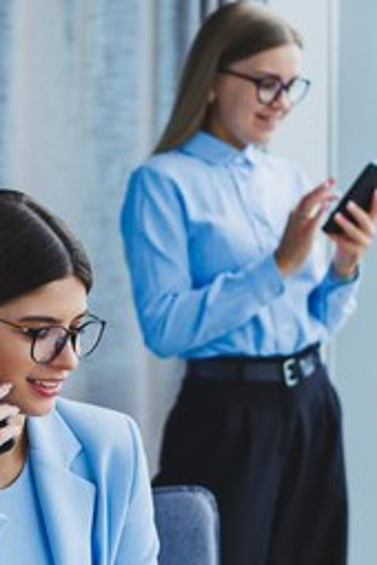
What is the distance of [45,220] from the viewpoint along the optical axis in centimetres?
190

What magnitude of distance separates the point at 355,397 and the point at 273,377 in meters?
0.75

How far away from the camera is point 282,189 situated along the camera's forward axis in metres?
3.35

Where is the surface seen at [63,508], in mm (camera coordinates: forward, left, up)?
(1899, 146, -265)

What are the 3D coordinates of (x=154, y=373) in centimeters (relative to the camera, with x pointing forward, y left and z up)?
(390, 8, -22)

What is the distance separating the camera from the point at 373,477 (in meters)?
3.79

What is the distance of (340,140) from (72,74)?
0.66m

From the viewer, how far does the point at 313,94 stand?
3886 millimetres

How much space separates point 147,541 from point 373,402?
187cm

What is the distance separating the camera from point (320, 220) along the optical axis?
301 cm

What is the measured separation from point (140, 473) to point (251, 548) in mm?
1225

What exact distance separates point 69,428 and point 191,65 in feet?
4.47

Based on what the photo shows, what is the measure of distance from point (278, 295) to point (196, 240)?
0.25 meters

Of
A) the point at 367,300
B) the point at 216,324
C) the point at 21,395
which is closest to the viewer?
the point at 21,395

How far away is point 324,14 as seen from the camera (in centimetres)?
393

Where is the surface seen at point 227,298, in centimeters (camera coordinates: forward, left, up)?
(306, -7, -3)

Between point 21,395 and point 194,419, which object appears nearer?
point 21,395

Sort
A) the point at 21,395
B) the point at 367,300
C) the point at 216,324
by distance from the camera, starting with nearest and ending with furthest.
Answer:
the point at 21,395 → the point at 216,324 → the point at 367,300

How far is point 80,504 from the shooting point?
1.93m

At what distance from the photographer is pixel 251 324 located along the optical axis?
316 centimetres

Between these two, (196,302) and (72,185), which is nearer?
(196,302)

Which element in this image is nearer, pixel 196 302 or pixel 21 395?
pixel 21 395

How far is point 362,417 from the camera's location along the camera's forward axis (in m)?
3.85
